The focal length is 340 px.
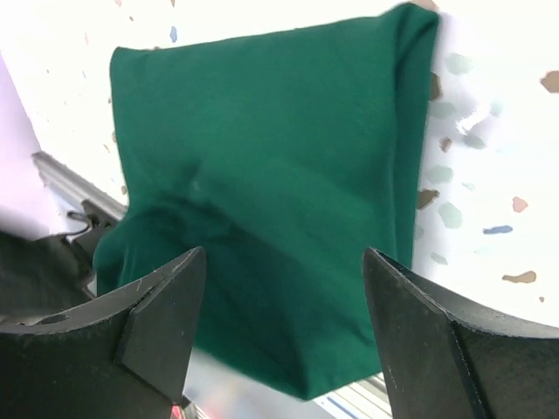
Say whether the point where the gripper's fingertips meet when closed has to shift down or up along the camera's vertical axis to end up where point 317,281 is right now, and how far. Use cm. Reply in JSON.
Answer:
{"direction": "down", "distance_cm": 2.5}

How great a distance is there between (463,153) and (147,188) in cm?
26.4

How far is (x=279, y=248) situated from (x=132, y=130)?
174 mm

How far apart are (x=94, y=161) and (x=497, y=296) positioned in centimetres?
54.3

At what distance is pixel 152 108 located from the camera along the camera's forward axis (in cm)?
27.0

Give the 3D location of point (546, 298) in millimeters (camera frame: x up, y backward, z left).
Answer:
(-49, -201, -154)

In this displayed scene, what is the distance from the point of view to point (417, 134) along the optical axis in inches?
7.06

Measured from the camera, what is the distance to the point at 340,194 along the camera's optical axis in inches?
7.18

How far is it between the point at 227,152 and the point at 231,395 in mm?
556

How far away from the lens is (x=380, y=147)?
0.519ft

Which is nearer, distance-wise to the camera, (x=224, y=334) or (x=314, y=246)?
(x=314, y=246)

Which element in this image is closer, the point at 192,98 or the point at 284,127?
the point at 284,127

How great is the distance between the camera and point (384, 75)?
0.501 ft

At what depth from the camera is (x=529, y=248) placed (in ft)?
0.638

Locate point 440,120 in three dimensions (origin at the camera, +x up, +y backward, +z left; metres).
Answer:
(0.053, -0.192, -0.087)

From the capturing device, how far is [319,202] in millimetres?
193

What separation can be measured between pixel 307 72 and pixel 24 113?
712mm

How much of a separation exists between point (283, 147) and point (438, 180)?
98mm

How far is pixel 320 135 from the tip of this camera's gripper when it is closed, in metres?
0.066

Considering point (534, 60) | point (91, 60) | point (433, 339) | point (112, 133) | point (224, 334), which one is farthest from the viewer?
point (112, 133)

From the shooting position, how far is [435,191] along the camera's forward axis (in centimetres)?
21.3

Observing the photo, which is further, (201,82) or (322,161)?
(201,82)

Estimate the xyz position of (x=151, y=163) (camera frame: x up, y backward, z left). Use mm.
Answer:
(44, -296, 117)

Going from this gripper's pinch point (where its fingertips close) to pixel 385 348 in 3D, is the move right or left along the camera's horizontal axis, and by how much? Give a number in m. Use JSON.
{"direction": "right", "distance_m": 0.035}

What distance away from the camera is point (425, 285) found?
100 mm

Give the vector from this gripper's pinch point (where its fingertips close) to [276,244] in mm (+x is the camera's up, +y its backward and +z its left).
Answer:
(-2, -84, 5)

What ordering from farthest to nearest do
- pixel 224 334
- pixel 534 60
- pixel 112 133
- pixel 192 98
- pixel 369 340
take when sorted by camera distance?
pixel 112 133, pixel 224 334, pixel 192 98, pixel 369 340, pixel 534 60
